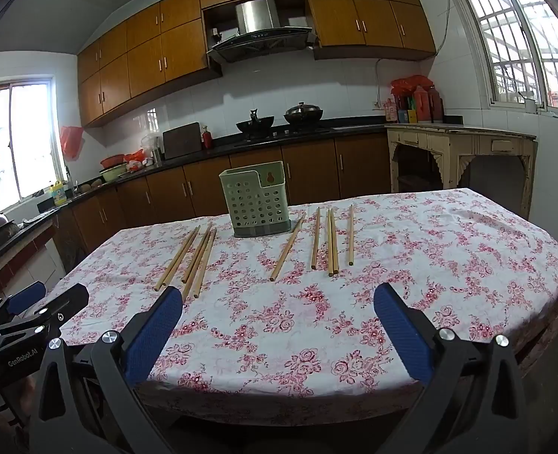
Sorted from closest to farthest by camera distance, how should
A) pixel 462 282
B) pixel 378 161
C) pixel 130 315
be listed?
1. pixel 462 282
2. pixel 130 315
3. pixel 378 161

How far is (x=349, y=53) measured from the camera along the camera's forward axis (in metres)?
1.550

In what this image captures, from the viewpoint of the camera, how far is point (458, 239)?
0.343 meters

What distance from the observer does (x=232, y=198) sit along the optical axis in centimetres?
47.5

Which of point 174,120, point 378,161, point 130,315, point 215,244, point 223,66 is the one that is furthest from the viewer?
point 174,120

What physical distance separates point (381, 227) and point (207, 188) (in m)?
1.478

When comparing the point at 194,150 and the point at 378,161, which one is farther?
the point at 194,150

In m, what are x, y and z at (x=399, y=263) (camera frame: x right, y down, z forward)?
(0.189, 0.059, 0.324)

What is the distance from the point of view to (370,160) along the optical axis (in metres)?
1.539

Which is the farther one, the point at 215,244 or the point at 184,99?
the point at 184,99

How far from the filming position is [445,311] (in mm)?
219

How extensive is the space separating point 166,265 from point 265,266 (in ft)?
0.712

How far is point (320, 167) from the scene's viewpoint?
62.47 inches

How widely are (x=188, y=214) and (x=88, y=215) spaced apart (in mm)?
875

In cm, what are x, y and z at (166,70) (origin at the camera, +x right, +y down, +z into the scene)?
(-97.1, -132.7, 146.5)

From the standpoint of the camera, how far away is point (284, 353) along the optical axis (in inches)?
8.80

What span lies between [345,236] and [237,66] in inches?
82.52

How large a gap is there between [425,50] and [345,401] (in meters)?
2.369

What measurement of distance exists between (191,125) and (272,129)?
79.7cm

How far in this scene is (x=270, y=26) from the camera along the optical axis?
4.438 feet

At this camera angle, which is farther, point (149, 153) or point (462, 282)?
point (149, 153)

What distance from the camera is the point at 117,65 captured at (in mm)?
1400

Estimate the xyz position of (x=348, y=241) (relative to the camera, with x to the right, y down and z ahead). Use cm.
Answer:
(13.0, 2.7, 41.7)
